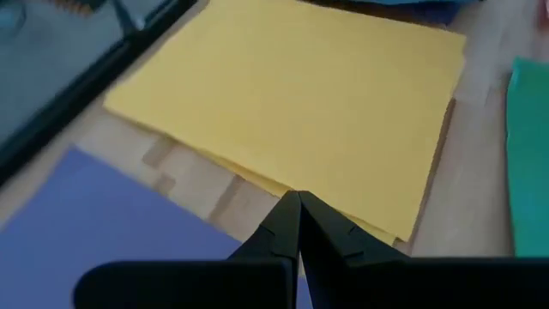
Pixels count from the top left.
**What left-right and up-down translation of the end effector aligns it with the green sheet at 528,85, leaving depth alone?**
24.6 cm right / 2.9 cm up.

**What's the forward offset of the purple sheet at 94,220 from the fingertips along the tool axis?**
10.4 cm.

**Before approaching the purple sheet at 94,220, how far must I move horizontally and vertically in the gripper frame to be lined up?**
16.4 cm left / 7.4 cm down.

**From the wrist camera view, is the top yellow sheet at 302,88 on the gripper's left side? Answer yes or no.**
No.

